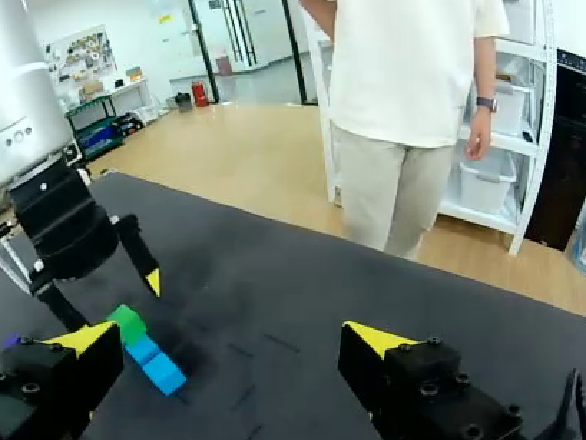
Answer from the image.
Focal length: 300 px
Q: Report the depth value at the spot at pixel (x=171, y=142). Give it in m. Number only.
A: 3.006
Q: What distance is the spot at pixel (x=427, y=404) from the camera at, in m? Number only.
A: 0.058
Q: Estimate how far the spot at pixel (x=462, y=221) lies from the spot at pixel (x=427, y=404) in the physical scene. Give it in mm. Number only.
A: 1627
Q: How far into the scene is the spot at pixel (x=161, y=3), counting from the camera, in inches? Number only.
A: 129.1
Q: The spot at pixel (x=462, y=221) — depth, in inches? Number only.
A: 56.4
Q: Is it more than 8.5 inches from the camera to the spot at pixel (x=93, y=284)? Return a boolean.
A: true
